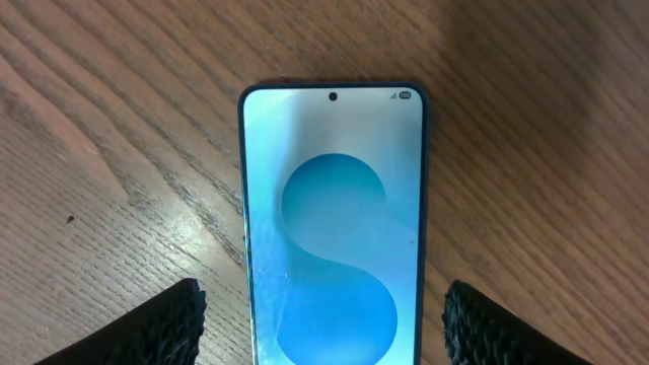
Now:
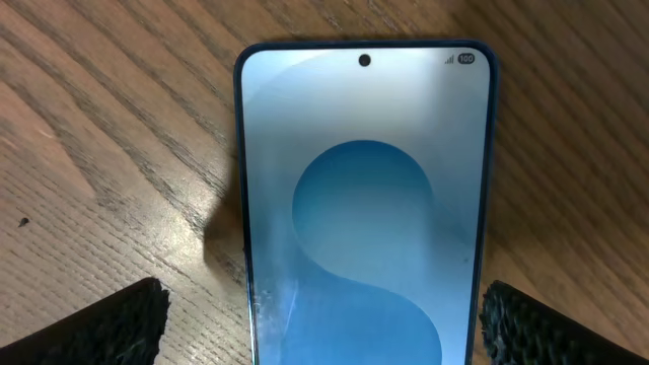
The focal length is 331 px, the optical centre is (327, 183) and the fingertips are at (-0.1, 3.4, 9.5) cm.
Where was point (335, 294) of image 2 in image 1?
[316, 272]
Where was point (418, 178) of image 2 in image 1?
[374, 181]
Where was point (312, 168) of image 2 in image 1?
[297, 174]
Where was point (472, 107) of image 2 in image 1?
[410, 130]
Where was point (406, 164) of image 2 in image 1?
[365, 171]
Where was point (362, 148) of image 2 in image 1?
[333, 159]
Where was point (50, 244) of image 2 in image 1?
[90, 237]
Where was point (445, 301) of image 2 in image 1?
[398, 274]
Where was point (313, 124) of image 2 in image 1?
[297, 142]
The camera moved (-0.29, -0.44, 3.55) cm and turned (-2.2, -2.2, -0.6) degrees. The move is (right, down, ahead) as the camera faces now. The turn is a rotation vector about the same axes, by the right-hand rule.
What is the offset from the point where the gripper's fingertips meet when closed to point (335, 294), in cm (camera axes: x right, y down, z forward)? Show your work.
Same point in image 1: (316, 272)
Lens distortion: small
Without the rotation = (316, 272) rotated by (2.2, 2.2, 0.6) degrees = (328, 258)
Shift in y = 258 - 294 = -36 px
Pixels from centre = 258 - 183 = 75 px
Depth = (focal length * move down - pixels from centre * move ahead) / shift = (331 * (-0.44) - 75 * 3.55) / (-36) = (-145.64 - 266.25) / (-36) = -411.89 / (-36) = 11.4 cm
Right of the camera = (x - centre x) * depth / focal length = (335 - 327) * 11.4 / 331 = 0.3 cm
Down from the camera = (y - centre y) * depth / focal length = (294 - 183) * 11.4 / 331 = 3.8 cm
Offset = (right, down, depth) - fingertips = (0.3, 3.8, 11.4) - (-0.1, 3.4, 9.5) = (0.4, 0.4, 1.9) cm
Between the fingers? maybe
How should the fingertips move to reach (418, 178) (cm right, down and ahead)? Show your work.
Same point in image 1: (374, 181)
Lens distortion: small
Without the rotation = (374, 181) rotated by (2.2, 2.2, 0.6) degrees = (387, 169)
Shift in x = 387 - 418 = -31 px
Pixels from centre = 387 - 327 = 60 px
Depth = (focal length * move right - pixels from centre * move ahead) / shift = (331 * (-0.29) - 60 * 3.55) / (-31) = (-95.99 - 213) / (-31) = -308.99 / (-31) = 10.0 cm
Right of the camera = (x - centre x) * depth / focal length = (418 - 327) * 10.0 / 331 = 2.7 cm
Down from the camera = (y - centre y) * depth / focal length = (178 - 183) * 10.0 / 331 = -0.2 cm
Offset = (right, down, depth) - fingertips = (2.7, -0.2, 10.0) - (-0.1, 3.4, 9.5) = (2.8, -3.6, 0.5) cm
Between the fingers? no
